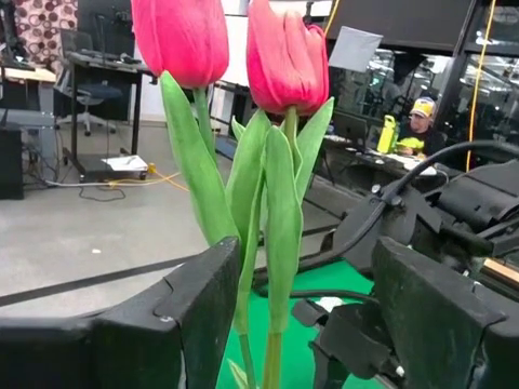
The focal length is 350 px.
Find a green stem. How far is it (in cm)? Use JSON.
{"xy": [204, 133], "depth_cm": 13.4}
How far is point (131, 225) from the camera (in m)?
2.310
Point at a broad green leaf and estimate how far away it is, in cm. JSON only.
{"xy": [195, 160], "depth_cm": 12.7}
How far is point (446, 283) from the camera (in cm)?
7.7
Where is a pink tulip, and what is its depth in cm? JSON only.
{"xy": [180, 28], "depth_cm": 11.8}
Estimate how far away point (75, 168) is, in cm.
294.2
